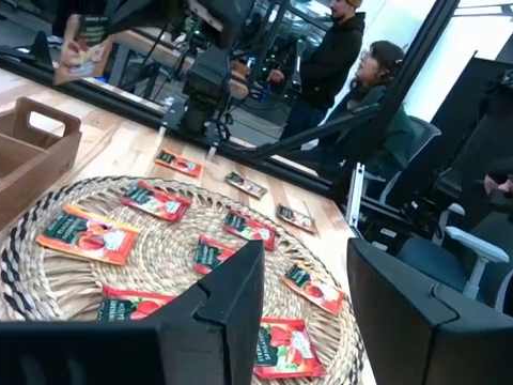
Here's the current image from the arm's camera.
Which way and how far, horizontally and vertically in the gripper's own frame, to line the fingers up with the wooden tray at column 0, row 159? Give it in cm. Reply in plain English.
In the end effector's frame, pointing the fingers straight at the wooden tray at column 0, row 159 calls for a shift of 29.4 cm left and 3.0 cm down.
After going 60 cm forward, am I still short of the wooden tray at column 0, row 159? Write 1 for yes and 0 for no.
0
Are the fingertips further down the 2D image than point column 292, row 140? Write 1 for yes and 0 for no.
1.
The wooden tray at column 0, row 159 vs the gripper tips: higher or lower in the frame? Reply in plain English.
In the frame, the wooden tray at column 0, row 159 appears higher than the gripper tips.
